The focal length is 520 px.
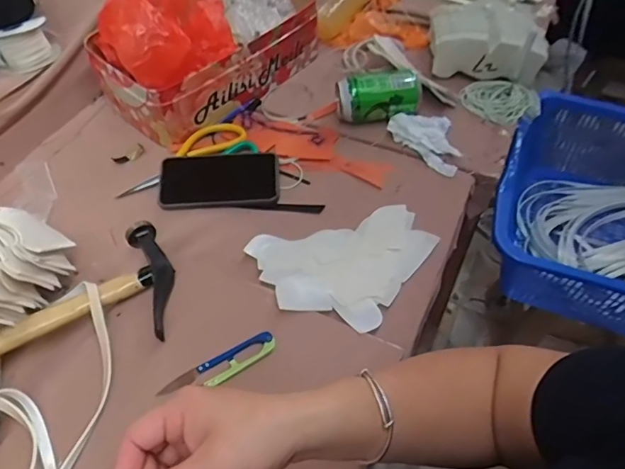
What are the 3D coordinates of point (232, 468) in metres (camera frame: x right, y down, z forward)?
(-0.047, 0.138, 0.304)

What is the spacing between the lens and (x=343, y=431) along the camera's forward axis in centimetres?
34.5

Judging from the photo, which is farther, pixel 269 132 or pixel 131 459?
pixel 269 132

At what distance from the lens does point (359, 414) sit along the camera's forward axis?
352mm

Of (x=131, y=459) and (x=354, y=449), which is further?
(x=354, y=449)

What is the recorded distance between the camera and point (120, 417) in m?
0.486

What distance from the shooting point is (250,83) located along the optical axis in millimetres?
754

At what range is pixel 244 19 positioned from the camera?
2.674 ft

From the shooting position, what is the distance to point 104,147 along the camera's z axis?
729 mm

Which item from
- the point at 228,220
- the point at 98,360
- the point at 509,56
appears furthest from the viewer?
the point at 509,56

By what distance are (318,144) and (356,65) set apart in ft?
0.556

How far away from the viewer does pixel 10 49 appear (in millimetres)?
739

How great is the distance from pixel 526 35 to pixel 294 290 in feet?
1.587

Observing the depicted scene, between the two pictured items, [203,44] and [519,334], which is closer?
[203,44]

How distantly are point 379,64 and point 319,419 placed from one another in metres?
0.584

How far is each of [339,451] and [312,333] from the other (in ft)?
0.593

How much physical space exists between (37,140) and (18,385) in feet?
1.186

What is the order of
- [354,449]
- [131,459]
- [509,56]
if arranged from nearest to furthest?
[131,459] < [354,449] < [509,56]

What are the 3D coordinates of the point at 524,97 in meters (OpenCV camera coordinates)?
(0.305, -0.197, 0.742)

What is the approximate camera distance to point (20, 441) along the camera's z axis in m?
0.469

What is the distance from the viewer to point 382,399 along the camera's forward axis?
1.203ft

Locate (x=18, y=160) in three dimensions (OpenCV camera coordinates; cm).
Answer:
(-40.1, -10.1, 70.5)

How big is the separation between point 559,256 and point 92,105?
2.515ft
